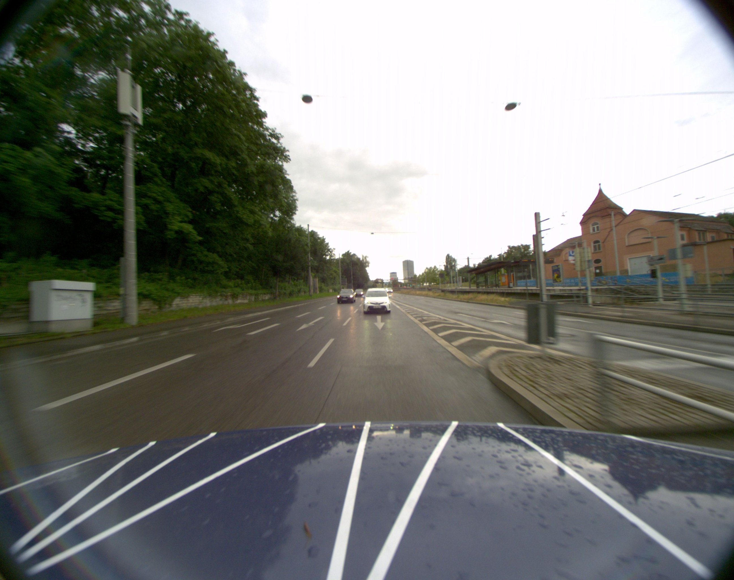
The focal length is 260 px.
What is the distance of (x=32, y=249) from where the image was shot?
1376cm

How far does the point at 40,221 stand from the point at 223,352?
16.4m

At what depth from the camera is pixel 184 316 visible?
47.7 ft

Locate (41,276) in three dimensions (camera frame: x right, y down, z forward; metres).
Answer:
(-14.81, -0.74, 11.67)

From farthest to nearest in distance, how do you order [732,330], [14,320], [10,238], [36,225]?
[36,225]
[10,238]
[14,320]
[732,330]

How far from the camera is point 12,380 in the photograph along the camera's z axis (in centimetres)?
532

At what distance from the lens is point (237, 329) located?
38.4 ft

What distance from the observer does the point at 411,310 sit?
17.8 m

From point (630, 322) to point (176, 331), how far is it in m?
18.4

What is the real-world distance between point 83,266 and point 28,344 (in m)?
9.73

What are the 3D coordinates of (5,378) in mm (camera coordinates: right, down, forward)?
(-7711, 1821, 5473)

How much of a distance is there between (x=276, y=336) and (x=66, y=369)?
201 inches

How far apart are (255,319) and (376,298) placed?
7826mm

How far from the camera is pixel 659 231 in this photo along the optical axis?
4100 cm

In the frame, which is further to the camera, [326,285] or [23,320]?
[326,285]

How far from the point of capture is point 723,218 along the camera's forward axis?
47.9 m

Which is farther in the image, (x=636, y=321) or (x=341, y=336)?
(x=636, y=321)

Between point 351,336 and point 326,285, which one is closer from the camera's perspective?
point 351,336

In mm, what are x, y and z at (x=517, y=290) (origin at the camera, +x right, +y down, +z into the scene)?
(16348, -245, 28268)

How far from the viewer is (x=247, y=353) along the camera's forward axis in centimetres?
716

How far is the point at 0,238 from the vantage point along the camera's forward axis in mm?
11049

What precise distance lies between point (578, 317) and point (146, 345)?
18062 millimetres

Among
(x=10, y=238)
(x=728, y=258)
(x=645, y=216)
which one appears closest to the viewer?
(x=10, y=238)
